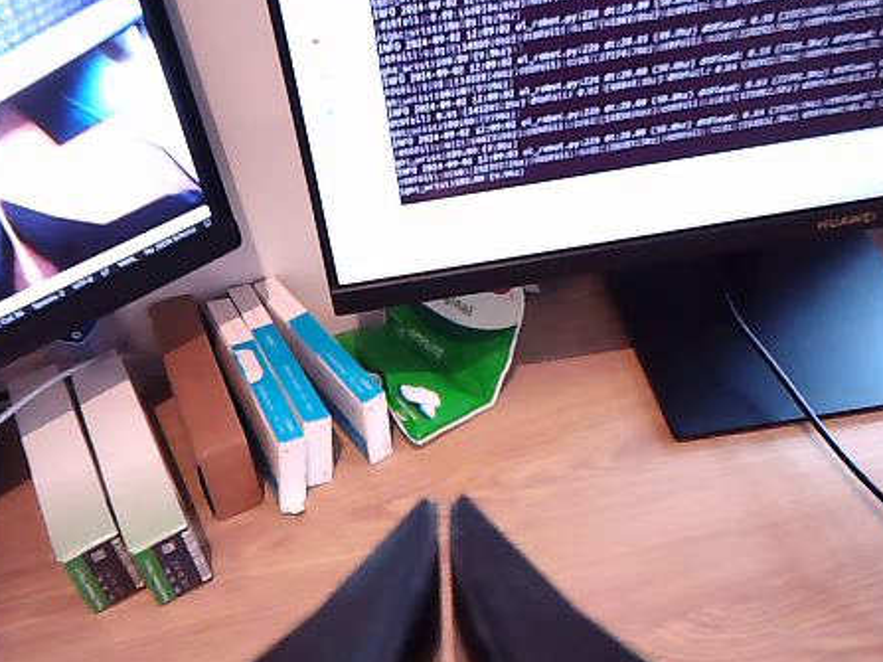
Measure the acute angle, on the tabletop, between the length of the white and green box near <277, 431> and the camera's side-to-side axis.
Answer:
About 64°
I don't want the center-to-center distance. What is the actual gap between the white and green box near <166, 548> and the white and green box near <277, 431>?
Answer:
About 49 millimeters
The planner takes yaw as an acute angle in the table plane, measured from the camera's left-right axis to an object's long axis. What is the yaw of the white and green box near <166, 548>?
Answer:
About 60°
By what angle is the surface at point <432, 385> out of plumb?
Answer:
About 77°
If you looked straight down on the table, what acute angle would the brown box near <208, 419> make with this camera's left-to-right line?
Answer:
About 66°
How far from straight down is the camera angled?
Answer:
About 49°
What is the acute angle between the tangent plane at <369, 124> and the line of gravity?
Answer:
About 6°
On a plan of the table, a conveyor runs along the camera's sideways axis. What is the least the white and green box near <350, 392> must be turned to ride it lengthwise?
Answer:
About 55°
